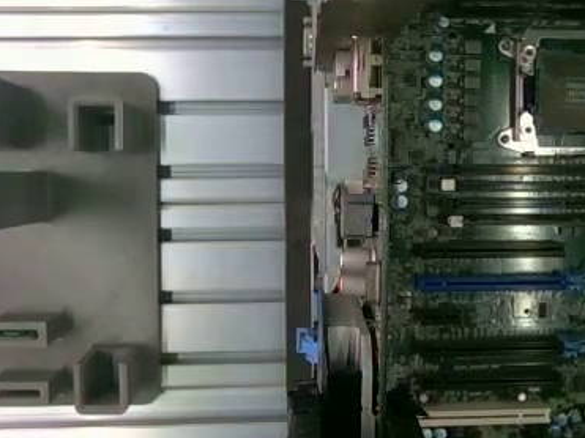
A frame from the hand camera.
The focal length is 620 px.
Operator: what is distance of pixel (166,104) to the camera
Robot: 39.1 centimeters
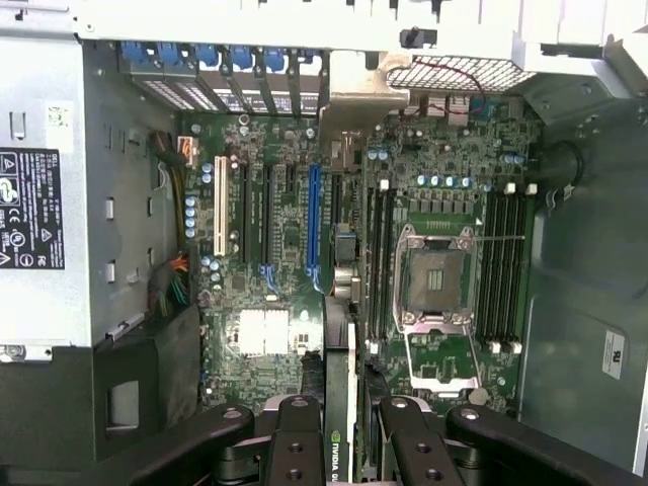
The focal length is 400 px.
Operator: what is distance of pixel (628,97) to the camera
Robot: 22.9 centimeters
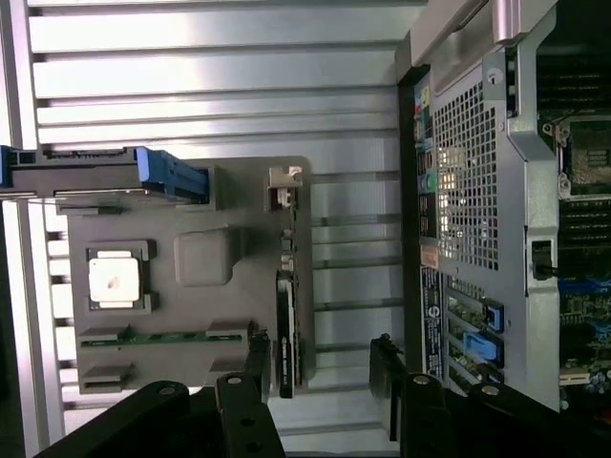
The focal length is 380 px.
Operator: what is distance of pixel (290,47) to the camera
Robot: 33.9 centimeters
